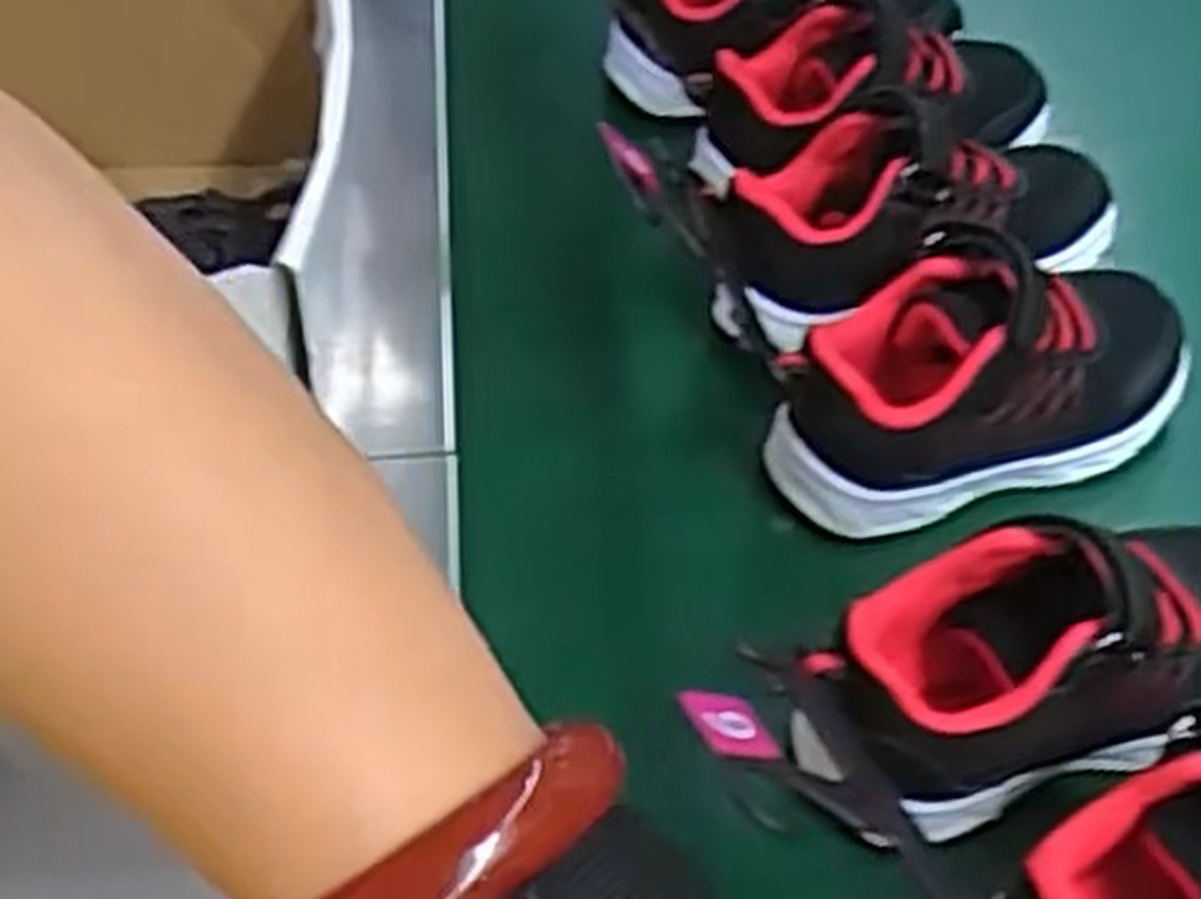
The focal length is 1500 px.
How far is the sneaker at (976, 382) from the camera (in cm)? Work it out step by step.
Edge pixels: (760, 448), (1184, 326)
True size parallel to the image plane ≈ 14.2 cm
Size in pixels = √((1184 - 760)² + (448 - 326)²) = 441 px
Depth = focal length × true size / size in pixels = 1500 × 14.2 / 441 = 48.3 cm
